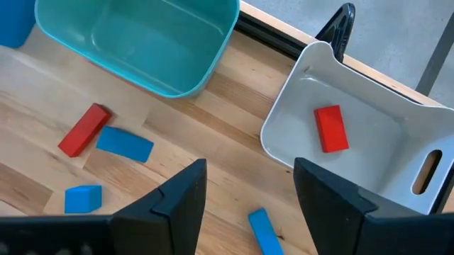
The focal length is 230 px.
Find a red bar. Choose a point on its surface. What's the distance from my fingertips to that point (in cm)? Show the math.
Where the fingertips would meet: at (253, 168), depth ≈ 10.9 cm
Red bar: at (84, 130), depth ≈ 30.4 cm
Ahead = object depth − fingertip depth = 30.4 − 10.9 = 19.5 cm
Right of the fingertips ≈ -20.6 cm
Down from the fingertips ≈ -1.6 cm
Straight-line distance = √(ahead² + right² + down²) = √(19.5² + (-20.6)² + (-1.6)²) = 28.4 cm
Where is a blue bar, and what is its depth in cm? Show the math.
Location: (125, 144)
Edge pixels: (99, 135), (150, 152)
Size in the image = √((150 − 99)² + (152 − 135)²) = 54 px
True size ≈ 6.7 cm
Depth = focal length × true size ÷ size in the image = 230 × 6.7 ÷ 54 = 28.5 cm
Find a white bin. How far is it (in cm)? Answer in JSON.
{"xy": [369, 142], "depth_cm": 32.2}
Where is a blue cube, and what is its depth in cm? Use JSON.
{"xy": [82, 198], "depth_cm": 28.6}
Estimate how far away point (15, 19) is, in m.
0.302
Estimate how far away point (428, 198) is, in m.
0.246
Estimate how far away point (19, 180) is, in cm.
31.5
